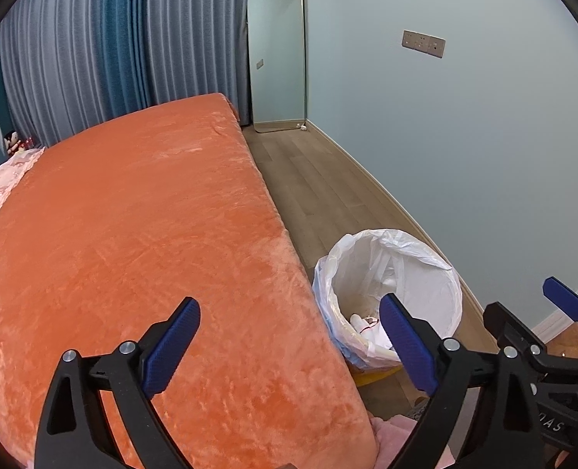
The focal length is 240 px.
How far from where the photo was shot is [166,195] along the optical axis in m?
0.529

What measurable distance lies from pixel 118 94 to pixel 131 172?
141.8cm

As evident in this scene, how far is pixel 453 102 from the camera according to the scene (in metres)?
0.675

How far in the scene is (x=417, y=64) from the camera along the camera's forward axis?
29.79 inches

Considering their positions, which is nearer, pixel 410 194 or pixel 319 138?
pixel 410 194

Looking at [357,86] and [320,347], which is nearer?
[320,347]

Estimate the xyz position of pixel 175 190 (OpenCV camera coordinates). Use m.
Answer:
(-0.285, -0.109, 0.542)

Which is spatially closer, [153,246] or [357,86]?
[153,246]

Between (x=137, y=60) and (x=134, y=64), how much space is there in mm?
36

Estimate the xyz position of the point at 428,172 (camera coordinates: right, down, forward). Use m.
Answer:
(0.652, -0.286, 0.950)

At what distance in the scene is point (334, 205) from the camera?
4.201 ft

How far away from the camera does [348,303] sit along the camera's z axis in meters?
0.537

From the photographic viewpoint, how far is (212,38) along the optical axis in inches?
50.05

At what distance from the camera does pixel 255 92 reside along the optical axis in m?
1.743

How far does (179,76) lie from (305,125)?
1.202 meters

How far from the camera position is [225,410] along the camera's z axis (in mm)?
235

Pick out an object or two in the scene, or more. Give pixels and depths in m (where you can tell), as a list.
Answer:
- pink cloth [2,182]
- orange blanket [152,229]: 0.453 m

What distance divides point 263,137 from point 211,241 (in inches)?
65.26
